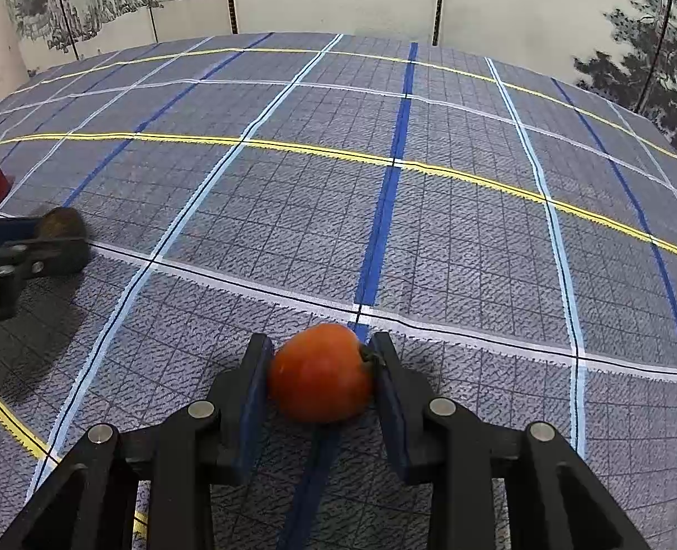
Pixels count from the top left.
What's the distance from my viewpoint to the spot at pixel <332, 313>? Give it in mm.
About 140 mm from the camera.
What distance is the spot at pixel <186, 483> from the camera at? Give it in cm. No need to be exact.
The camera is 5 cm from the spot at pixel <186, 483>.
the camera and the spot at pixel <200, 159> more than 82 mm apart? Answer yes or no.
Yes
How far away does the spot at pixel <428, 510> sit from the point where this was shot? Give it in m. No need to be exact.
0.09 m from the camera.
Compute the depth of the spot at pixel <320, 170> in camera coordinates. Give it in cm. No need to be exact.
About 20 cm.
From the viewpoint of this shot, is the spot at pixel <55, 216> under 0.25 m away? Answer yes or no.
Yes
